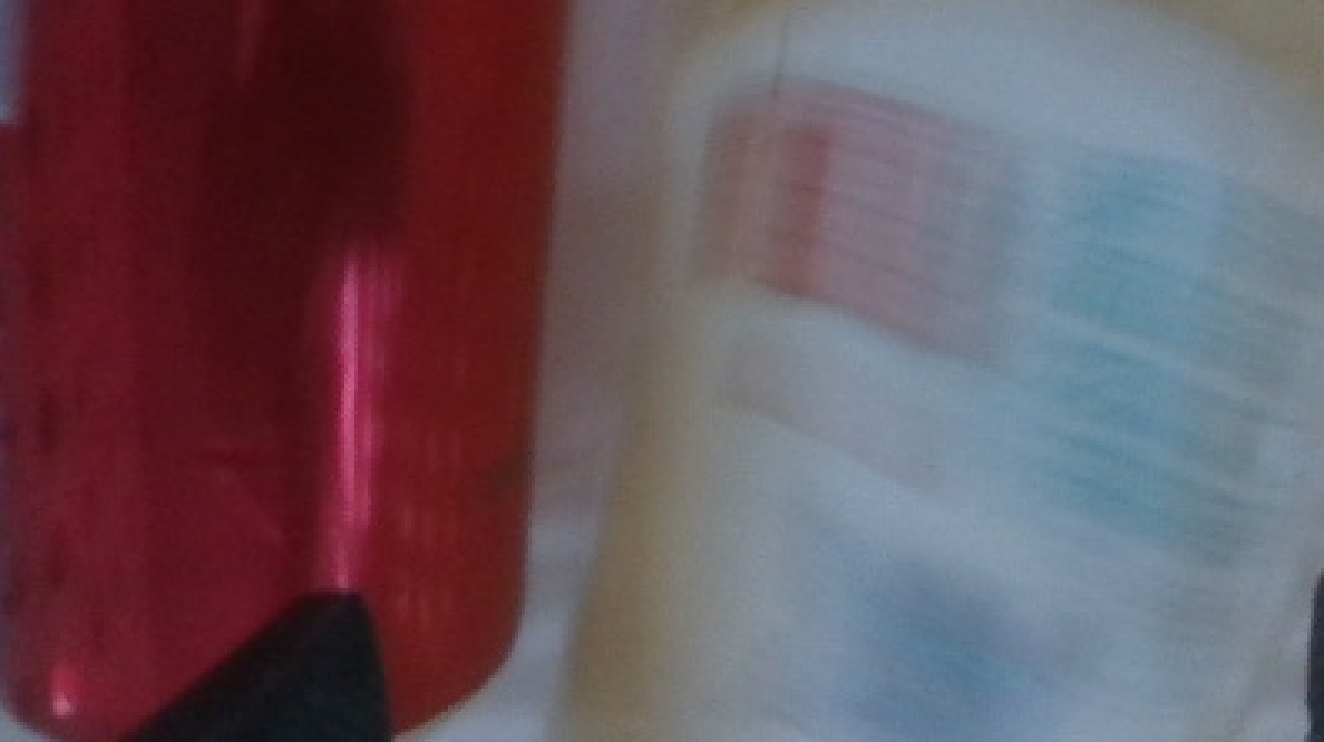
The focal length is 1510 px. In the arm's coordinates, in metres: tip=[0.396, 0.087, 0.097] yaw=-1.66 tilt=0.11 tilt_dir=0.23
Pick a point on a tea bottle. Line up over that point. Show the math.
Tea bottle: pixel (977, 369)
Going straight down, the gripper lands at: (864, 411)
Offset right in the image ≈ 0.015 m
Offset up in the image ≈ 0.005 m
Image right, in the arm's axes = (cos(yaw), sin(yaw)) = (cos(-1.66), sin(-1.66)) = (-0.089, -0.996)
Image up, in the arm's axes = (-sin(yaw), cos(yaw)) = (0.996, -0.089)
Move = offset right × image right + offset up × image up = 0.015 × (-0.089, -0.996) + 0.005 × (0.996, -0.089) = (0.004, -0.015) m
Target = tip + move = (0.396, 0.087) + (0.004, -0.015) = (0.400, 0.072) m
Length of the move = √(0.004² + (-0.015)²) = 0.016 m
Lined up already (within 0.02 m)? 0.016 < 0.02, so yes
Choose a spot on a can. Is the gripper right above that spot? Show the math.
Can: pixel (245, 205)
Going straight down, the gripper lands at: (864, 411)
Offset right in the image ≈ -0.064 m
Offset up in the image ≈ 0.031 m
Image right, in the arm's axes = (cos(yaw), sin(yaw)) = (cos(-1.66), sin(-1.66)) = (-0.089, -0.996)
Image up, in the arm's axes = (-sin(yaw), cos(yaw)) = (0.996, -0.089)
Move = offset right × image right + offset up × image up = -0.064 × (-0.089, -0.996) + 0.031 × (0.996, -0.089) = (0.037, 0.061) m
Target = tip + move = (0.396, 0.087) + (0.037, 0.061) = (0.433, 0.148) m
Length of the move = √(0.037² + 0.061²) = 0.071 m
Lined up (within 0.02 m)? 0.071 ≥ 0.02, so no
